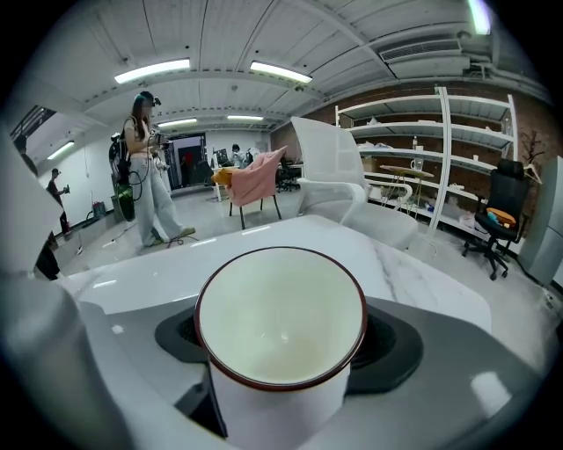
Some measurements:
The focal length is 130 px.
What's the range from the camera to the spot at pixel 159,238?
Looks like 1.183 metres.
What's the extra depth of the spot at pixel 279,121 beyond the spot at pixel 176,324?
Approximately 4.562 metres.
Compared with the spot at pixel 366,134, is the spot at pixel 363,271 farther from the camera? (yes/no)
no
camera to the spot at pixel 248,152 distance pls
2.898 metres from the camera.
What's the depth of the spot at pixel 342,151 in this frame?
Roughly 0.614 metres.
